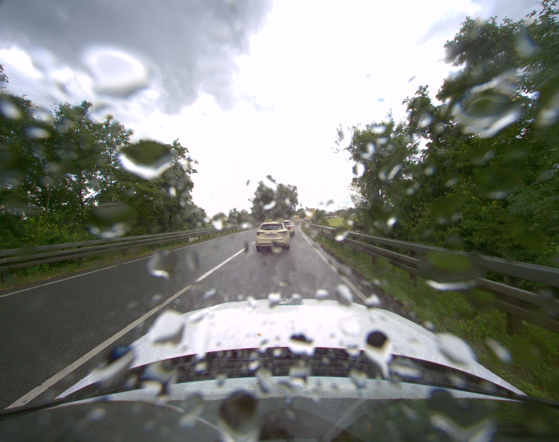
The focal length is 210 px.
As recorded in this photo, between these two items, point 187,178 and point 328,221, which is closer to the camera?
point 187,178

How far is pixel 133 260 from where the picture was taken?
861 cm

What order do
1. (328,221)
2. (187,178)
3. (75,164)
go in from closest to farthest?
(75,164) < (187,178) < (328,221)

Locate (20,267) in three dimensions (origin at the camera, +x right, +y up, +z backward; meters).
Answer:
(-7.02, -1.25, -5.59)

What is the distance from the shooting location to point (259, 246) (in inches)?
414

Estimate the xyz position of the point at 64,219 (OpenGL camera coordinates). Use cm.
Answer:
(-996, 0, -951)

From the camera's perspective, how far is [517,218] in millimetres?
4912

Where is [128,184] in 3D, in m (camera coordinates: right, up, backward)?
(-9.70, 2.17, -13.10)

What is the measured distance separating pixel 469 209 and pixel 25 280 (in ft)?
39.2

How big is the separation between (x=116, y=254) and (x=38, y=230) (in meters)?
2.73

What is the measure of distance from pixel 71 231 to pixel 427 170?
53.3 ft

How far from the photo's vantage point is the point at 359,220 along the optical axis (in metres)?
11.5

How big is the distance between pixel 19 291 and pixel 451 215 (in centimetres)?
1153

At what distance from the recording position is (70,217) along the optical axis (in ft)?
32.6

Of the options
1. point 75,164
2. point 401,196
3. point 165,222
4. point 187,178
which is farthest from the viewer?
point 165,222

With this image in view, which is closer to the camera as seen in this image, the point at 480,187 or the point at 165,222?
the point at 480,187

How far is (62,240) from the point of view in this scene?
8384 mm

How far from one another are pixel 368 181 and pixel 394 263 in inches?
445

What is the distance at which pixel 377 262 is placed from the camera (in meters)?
6.90

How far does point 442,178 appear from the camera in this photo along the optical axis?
824 cm

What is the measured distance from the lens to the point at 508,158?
5.40 meters

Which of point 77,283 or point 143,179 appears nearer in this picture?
point 77,283

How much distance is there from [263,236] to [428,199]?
7.00m
